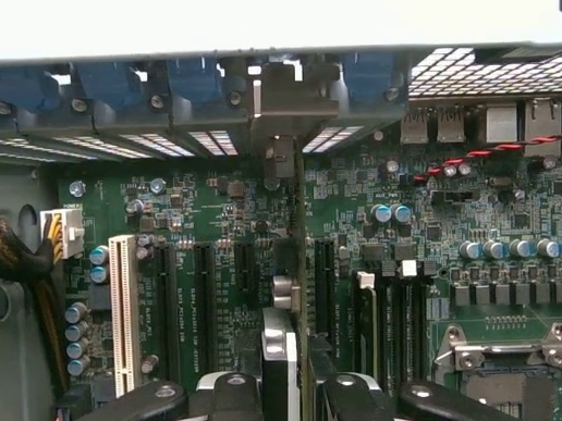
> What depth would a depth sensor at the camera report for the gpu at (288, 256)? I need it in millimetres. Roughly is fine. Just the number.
216
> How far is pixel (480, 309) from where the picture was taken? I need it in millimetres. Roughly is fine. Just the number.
230
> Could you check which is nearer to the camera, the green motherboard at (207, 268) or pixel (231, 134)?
pixel (231, 134)
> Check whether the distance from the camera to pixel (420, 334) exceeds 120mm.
Yes.
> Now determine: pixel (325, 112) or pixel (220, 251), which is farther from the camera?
pixel (220, 251)
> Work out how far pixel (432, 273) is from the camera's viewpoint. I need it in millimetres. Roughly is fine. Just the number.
212
